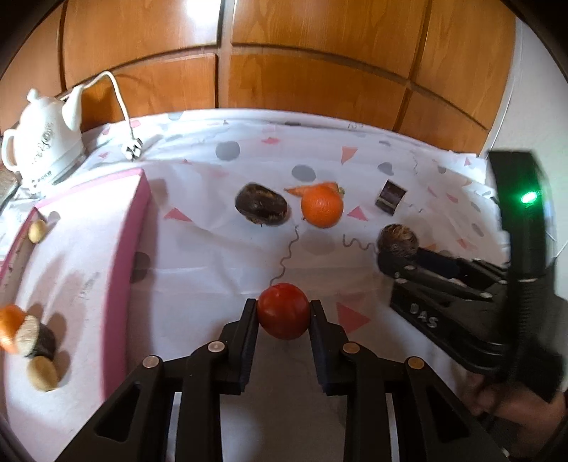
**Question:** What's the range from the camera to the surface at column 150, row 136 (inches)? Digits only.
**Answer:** 11.9

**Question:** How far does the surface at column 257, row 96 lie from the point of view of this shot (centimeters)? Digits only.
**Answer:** 33.4

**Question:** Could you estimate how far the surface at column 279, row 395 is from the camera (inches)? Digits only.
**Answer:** 4.0

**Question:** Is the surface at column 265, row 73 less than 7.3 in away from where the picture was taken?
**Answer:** No.

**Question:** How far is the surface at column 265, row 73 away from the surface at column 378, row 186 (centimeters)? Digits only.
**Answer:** 28.4

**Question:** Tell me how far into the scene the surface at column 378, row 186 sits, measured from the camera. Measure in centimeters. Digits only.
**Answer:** 26.8

